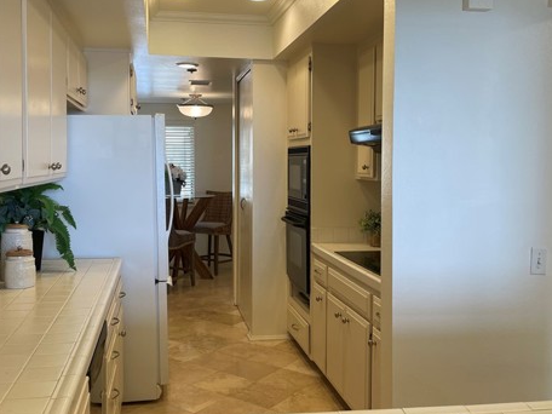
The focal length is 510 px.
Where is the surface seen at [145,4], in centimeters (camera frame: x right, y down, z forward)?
(-67, -104, 255)

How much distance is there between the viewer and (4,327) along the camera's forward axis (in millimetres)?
1636

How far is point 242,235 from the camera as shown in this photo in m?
4.56

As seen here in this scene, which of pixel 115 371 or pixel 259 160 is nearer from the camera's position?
pixel 115 371

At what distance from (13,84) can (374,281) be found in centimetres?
170

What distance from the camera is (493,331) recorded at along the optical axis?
2.22 m

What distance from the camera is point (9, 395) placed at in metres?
1.17

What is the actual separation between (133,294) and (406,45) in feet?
6.64

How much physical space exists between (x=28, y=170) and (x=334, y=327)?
1.96 meters

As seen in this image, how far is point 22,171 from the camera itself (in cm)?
174

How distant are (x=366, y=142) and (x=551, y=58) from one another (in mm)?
851

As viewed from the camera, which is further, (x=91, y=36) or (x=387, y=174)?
(x=91, y=36)

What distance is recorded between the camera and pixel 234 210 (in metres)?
4.93

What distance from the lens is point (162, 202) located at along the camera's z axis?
3.03 metres

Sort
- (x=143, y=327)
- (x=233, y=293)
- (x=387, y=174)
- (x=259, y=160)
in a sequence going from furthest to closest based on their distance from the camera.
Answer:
(x=233, y=293), (x=259, y=160), (x=143, y=327), (x=387, y=174)

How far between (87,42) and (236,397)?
2.46 meters

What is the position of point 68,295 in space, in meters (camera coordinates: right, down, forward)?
(-0.86, 0.37, 2.07)

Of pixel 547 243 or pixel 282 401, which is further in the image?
pixel 282 401

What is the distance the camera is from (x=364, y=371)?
2.60 metres

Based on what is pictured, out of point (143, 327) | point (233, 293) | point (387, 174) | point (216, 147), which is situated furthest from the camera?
point (216, 147)

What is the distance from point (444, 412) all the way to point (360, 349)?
1550mm

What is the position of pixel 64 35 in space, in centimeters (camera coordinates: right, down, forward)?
(-110, -90, 258)

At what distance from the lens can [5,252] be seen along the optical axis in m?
2.23
